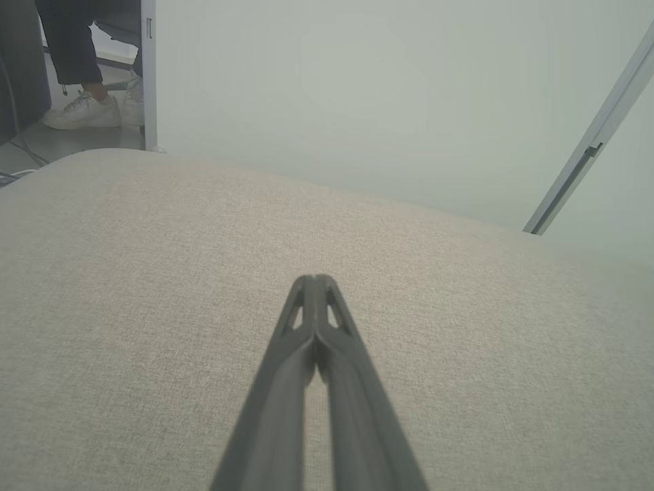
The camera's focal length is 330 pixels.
Do you think pixel (357, 101) or pixel (565, 275) is closer to the camera? Tell me briefly.
Pixel (565, 275).
How much farther away does pixel (403, 159) sit than pixel (5, 281)? Tell me briefly.
It's 566 millimetres deeper.
Who is nearer to the camera, pixel (602, 35) or pixel (427, 458)? Tell me briefly.
That's pixel (427, 458).
How far into the scene is pixel (508, 113), counting from the camera? Tell me briefly.
Depth: 749 millimetres.
How far is pixel (5, 281) to pixel (357, 101)? Tell me briefly.
Somewhere around 678 millimetres.
